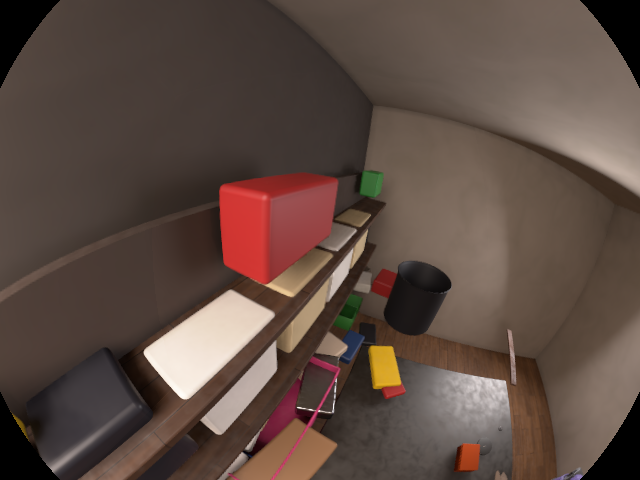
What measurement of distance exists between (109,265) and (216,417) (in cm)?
38.5

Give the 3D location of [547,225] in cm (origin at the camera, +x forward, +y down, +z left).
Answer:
(129.4, -15.0, -234.9)

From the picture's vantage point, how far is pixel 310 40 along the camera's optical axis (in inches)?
24.99

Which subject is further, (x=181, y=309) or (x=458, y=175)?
(x=458, y=175)

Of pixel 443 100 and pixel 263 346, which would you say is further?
pixel 443 100

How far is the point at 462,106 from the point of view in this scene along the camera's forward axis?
1.054 meters

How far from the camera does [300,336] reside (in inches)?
27.70

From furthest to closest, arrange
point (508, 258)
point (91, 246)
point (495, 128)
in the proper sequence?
1. point (508, 258)
2. point (495, 128)
3. point (91, 246)

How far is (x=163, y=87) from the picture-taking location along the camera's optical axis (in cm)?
28.5

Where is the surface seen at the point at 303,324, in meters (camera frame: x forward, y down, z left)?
(0.695, 0.291, 0.057)

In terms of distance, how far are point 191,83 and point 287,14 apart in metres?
0.496

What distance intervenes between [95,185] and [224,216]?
0.294m

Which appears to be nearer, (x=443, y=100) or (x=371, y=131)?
(x=443, y=100)

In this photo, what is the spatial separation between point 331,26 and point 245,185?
2.479 feet

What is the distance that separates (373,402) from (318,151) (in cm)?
139.0

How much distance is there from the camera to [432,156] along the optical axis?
169.7cm

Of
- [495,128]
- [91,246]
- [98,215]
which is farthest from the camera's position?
[495,128]

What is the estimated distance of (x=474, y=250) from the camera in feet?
5.833

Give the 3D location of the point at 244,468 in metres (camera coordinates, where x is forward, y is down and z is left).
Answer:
(0.412, 0.824, 0.272)

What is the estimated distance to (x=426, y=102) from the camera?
125.3 centimetres

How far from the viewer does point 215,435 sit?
16.77 inches

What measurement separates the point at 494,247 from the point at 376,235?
130.3 cm

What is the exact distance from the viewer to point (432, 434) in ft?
2.234
